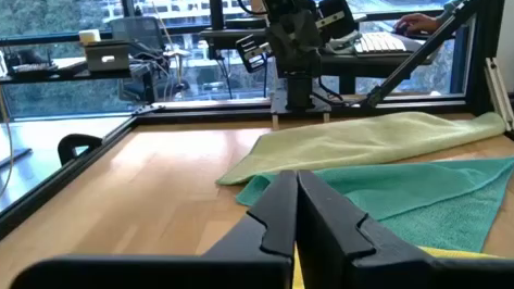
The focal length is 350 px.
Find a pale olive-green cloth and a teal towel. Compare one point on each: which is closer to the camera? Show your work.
Pale olive-green cloth: pixel (381, 139), depth ≈ 60.6 cm
Teal towel: pixel (434, 200), depth ≈ 42.4 cm
Depths: 42.4 < 60.6
Answer: teal towel
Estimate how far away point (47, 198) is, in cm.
50.0
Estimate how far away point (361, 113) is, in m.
0.750
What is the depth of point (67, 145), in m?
0.624
